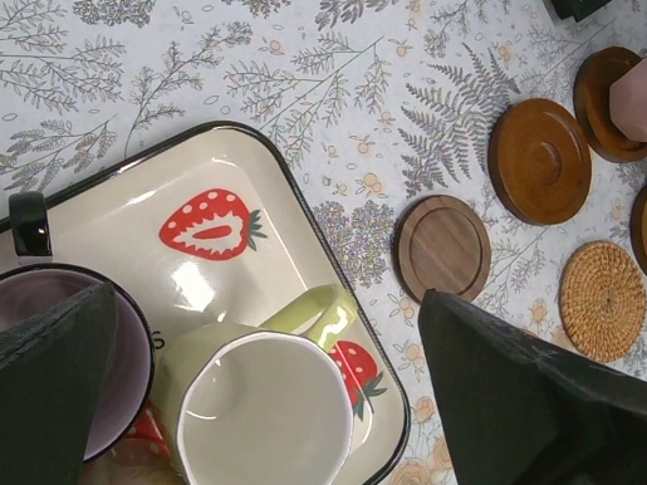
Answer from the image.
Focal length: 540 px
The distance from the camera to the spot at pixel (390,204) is 41.3 cm.
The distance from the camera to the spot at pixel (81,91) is 31.6 cm.
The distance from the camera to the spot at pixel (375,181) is 40.8 cm.
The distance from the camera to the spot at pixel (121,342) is 24.5 cm.
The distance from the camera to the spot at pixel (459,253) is 43.3 cm.
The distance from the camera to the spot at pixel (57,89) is 30.9 cm.
